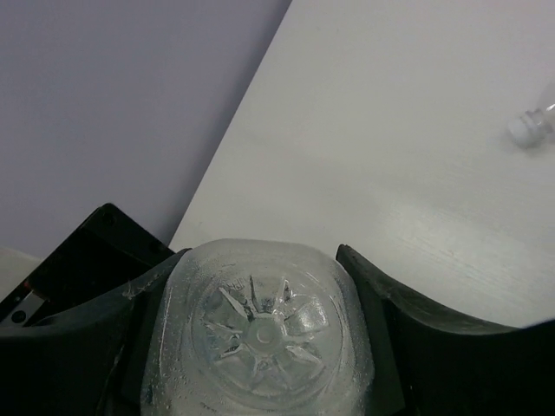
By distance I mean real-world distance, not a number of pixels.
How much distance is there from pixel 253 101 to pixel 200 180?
0.743 feet

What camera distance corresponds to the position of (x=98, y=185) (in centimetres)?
67.8

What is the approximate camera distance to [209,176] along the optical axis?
74.6 cm

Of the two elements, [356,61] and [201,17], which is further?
[201,17]

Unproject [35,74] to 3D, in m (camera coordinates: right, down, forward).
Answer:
(-0.400, -0.223, 0.554)

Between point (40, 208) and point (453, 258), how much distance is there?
688mm

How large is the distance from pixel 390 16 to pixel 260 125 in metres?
0.293

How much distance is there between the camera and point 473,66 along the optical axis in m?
0.431

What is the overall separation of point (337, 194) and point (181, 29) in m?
0.459

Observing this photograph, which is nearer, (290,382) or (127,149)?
(290,382)

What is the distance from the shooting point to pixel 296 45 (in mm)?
684

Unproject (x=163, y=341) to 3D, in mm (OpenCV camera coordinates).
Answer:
(-36, 41, 106)

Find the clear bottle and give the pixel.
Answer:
[260,338]

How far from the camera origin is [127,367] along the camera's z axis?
0.271 feet

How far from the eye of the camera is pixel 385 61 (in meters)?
0.525

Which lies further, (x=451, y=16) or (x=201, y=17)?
(x=201, y=17)

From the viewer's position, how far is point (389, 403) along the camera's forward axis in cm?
8.1

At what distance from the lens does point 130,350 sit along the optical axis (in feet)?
0.277
